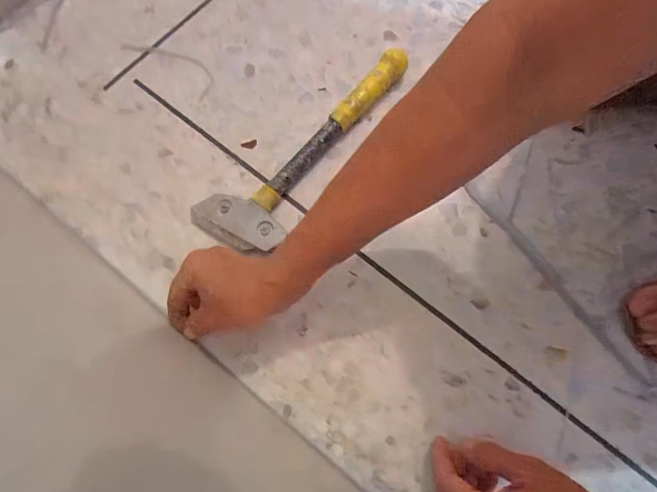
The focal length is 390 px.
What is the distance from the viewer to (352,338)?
0.375 metres

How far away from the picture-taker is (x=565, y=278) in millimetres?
386

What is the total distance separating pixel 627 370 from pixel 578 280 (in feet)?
0.305

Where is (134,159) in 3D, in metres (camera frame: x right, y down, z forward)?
(-0.211, -0.095, 0.435)

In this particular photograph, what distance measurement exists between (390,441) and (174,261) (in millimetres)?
269

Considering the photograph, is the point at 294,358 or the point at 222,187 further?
the point at 222,187

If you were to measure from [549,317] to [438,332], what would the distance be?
113 mm

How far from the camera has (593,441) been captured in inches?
13.61

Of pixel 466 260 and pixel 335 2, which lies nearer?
pixel 466 260

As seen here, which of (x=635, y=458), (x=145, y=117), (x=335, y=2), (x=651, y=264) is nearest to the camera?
(x=635, y=458)

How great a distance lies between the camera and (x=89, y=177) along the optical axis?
430 millimetres

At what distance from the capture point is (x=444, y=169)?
245 mm

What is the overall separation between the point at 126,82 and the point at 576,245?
1.747 ft

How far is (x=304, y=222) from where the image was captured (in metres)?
0.280

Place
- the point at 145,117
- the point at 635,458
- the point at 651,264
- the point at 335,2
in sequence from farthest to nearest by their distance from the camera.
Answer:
the point at 335,2
the point at 145,117
the point at 651,264
the point at 635,458

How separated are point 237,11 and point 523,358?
1.680 ft

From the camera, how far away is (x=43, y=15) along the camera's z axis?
19.75 inches

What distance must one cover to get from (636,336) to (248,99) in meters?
0.472

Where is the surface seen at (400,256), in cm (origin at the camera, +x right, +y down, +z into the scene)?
(7.4, 1.1, 39.5)

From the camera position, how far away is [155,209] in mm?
418

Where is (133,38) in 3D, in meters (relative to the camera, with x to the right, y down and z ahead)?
(-0.231, -0.248, 0.476)

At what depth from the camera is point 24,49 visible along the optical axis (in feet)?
1.580
